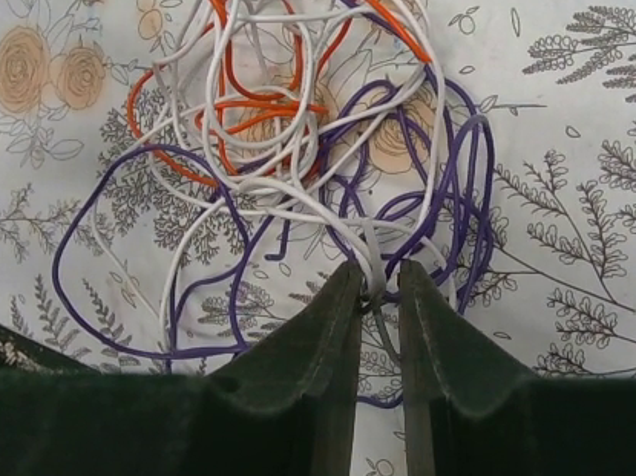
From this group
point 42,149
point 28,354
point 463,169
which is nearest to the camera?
point 463,169

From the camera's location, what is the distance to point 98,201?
254 mm

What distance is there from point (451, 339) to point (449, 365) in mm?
11

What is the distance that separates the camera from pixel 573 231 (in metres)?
0.16

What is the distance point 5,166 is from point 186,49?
0.12m

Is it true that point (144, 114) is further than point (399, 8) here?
Yes

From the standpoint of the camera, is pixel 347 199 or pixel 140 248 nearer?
pixel 347 199

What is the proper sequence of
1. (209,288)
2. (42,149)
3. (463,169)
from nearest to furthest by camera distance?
(463,169) < (209,288) < (42,149)

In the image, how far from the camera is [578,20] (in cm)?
15.4

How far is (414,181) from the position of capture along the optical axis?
0.18m

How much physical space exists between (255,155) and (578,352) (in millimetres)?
122

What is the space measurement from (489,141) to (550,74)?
0.99 inches

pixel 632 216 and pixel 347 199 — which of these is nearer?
pixel 632 216

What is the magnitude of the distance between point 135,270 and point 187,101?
69 millimetres

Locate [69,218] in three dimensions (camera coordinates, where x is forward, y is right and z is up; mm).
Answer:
(263, -103, 9)

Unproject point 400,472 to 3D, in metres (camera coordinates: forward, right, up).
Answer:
(0.188, 0.026, -0.072)

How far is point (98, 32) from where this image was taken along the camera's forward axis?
251 mm

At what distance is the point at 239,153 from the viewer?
8.46 inches

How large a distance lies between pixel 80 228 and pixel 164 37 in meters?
0.09

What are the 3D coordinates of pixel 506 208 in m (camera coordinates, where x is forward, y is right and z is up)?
(0.167, 0.054, 0.008)

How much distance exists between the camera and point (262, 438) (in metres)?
0.05

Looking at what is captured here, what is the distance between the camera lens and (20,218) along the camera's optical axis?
280mm

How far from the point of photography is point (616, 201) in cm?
15.1
